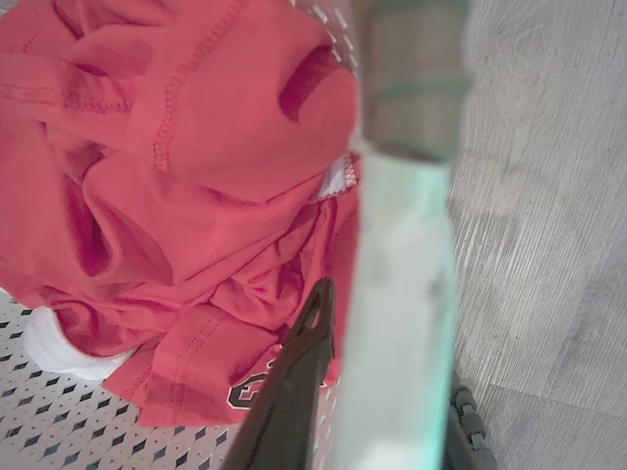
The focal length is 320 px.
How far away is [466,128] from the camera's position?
1.119 feet

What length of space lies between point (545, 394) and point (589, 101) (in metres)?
0.361

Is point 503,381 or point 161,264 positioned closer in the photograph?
point 161,264

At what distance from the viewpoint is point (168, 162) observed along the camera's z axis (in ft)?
0.399

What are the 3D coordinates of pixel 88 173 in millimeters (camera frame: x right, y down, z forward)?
(-96, -26, 146)

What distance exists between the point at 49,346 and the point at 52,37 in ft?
0.523

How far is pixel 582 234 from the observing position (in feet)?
1.126

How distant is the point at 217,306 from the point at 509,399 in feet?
1.354

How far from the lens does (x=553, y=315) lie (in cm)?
36.6

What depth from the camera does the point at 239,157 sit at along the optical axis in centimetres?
12.2

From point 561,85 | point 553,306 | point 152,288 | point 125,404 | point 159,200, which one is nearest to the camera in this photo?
point 159,200

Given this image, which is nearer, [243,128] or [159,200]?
[243,128]

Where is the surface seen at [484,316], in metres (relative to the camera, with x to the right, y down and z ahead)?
(0.214, 0.102, 0.386)

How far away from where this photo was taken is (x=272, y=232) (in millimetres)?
144

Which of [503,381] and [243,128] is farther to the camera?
[503,381]

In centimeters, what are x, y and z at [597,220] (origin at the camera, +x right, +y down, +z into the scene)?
(32.8, -1.7, 33.7)

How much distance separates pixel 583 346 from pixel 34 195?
527 millimetres

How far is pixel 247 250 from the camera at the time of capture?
0.151 m

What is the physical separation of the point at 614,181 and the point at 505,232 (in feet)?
0.432

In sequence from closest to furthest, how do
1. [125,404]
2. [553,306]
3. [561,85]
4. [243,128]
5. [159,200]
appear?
[243,128], [159,200], [125,404], [561,85], [553,306]

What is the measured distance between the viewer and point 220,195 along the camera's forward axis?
139 mm

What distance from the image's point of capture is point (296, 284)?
0.175 m

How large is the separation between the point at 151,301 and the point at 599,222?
448 mm
